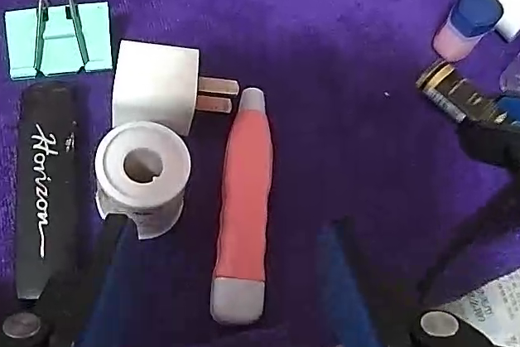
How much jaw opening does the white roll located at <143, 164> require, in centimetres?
2.7
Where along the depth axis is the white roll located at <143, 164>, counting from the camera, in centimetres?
15.6
